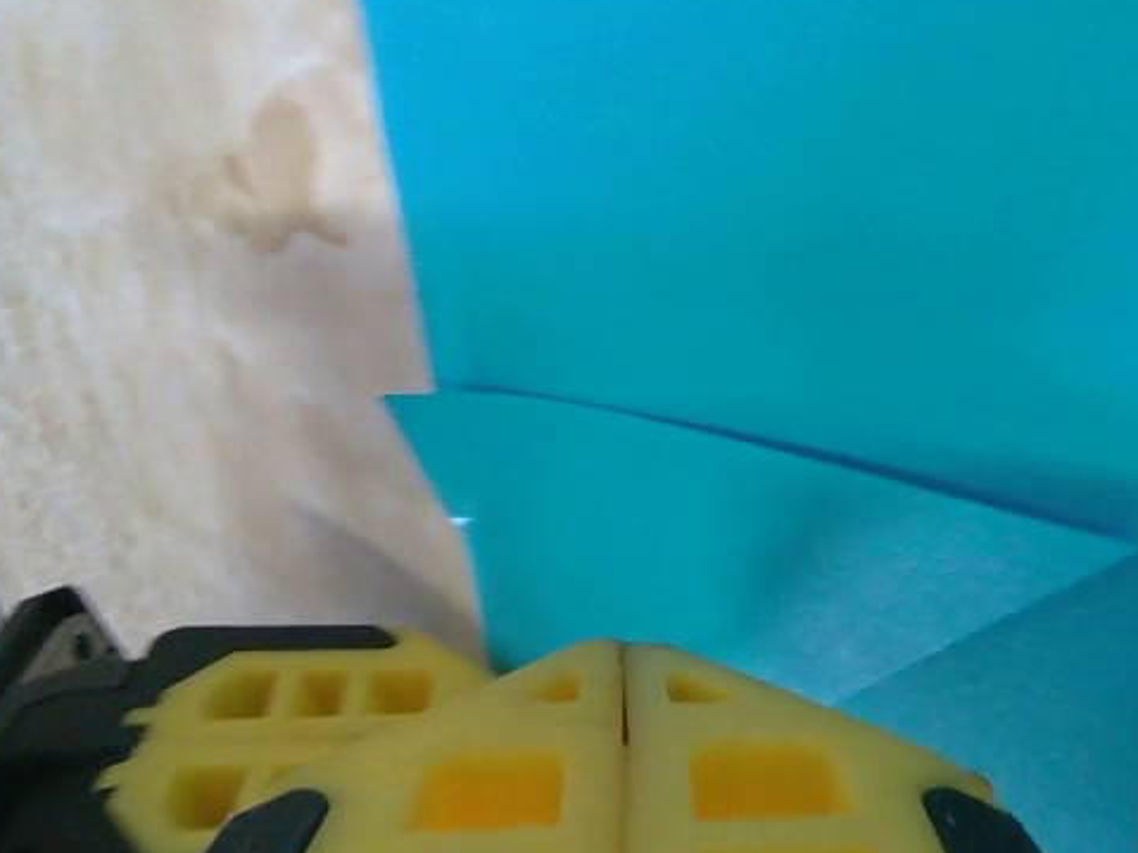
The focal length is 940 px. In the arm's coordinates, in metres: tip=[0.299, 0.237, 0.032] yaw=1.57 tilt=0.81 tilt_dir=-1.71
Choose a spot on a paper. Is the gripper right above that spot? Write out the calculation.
Paper: at (804, 115)
Where the gripper would land: (756, 598)
Error right in the picture ≈ 0.002 m
Error up in the picture ≈ 0.054 m
Picture right, in the arm's axes = (cos(yaw), sin(yaw)) = (cos(1.57), sin(1.57)) = (0.001, 1.000)
Picture up, in the arm's axes = (-sin(yaw), cos(yaw)) = (-1.000, 0.001)
Move = error right × picture right + error up × picture up = 0.002 × (0.001, 1.000) + 0.054 × (-1.000, 0.001) = (-0.054, 0.002) m
New position = tip + move = (0.299, 0.237) + (-0.054, 0.002) = (0.245, 0.239) m
Distance to move = √((-0.054)² + 0.002²) = 0.054 m
Lined up (within 0.02 m)? 0.054 ≥ 0.02, so no
